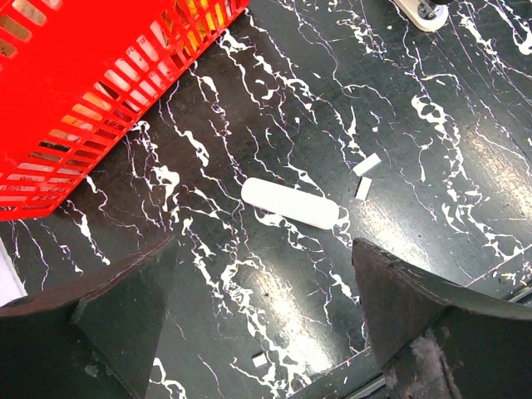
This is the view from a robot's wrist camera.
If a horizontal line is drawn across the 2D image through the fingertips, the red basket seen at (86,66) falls above it.
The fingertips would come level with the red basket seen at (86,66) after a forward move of 19 cm.
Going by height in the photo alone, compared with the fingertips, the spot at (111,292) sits lower.
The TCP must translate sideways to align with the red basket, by 16 cm to the left.
